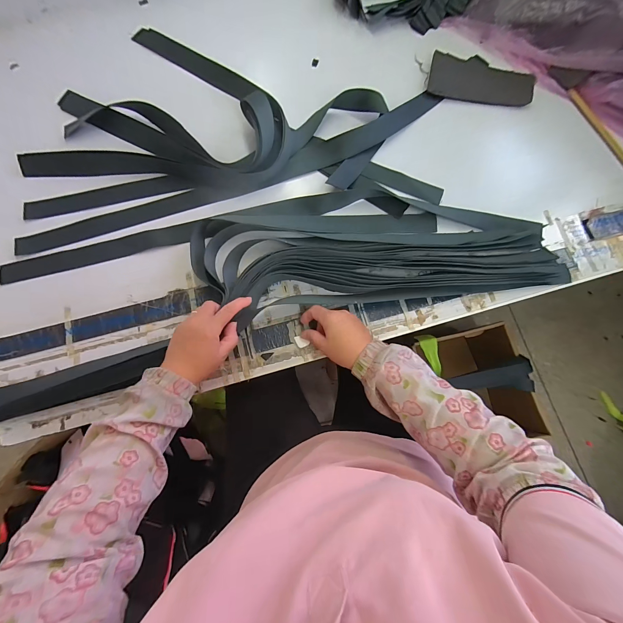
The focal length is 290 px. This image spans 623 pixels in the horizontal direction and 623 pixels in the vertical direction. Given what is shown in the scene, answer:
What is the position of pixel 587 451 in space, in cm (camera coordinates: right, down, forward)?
(106.4, 54.1, 110.3)

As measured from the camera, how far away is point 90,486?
0.28 meters

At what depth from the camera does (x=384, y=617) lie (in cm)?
17.1

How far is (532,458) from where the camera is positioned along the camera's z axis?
0.29 metres

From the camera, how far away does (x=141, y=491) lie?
30.5 centimetres

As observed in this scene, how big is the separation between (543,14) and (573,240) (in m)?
0.44

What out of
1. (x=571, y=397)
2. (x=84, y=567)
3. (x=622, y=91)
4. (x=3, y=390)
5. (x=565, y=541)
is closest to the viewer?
(x=565, y=541)

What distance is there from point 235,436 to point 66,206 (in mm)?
531

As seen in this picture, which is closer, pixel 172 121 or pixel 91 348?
pixel 91 348

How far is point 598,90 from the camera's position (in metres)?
0.55

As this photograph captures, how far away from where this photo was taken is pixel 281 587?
20.5cm

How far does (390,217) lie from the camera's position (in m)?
0.53

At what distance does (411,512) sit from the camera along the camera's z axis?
0.23m

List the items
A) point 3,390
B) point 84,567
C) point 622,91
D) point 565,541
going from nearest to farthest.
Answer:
point 565,541, point 84,567, point 3,390, point 622,91

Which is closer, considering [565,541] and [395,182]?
[565,541]

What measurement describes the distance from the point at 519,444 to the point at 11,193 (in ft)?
2.81

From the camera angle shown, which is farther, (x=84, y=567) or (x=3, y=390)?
(x=3, y=390)

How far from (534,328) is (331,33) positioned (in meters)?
1.27

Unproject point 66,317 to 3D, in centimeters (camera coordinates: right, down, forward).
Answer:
(-40.6, 1.0, 47.4)

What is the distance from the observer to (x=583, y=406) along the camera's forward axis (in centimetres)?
115.9

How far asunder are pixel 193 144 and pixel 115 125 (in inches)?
6.68

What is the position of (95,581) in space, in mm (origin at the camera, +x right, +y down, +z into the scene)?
(-174, 218, 230)

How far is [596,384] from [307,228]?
1.44 m
